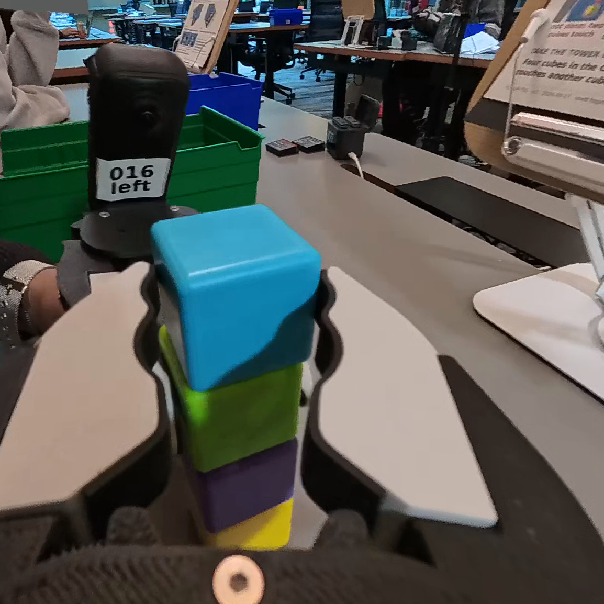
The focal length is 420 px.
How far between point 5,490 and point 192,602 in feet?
0.112

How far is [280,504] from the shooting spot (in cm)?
17.7

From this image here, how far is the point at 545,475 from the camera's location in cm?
7.6

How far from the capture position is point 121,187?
22.1cm

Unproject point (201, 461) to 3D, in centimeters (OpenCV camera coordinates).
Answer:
(-3.6, 5.4, 14.2)

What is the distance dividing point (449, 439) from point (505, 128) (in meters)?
0.293

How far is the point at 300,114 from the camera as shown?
1.044 meters

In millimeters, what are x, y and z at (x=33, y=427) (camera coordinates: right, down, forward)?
(-47, 22, 68)

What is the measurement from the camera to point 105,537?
65 mm

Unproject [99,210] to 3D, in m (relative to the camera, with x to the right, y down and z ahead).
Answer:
(-0.116, -0.053, 0.222)

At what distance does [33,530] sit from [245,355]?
0.076m

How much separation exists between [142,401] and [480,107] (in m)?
0.341

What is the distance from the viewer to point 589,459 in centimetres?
27.5

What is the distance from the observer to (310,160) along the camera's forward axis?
0.730 m

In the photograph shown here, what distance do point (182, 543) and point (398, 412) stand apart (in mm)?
182

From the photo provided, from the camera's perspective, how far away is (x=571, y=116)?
0.922 feet

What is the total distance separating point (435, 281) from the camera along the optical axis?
426mm

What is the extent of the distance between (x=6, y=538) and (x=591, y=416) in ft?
1.099
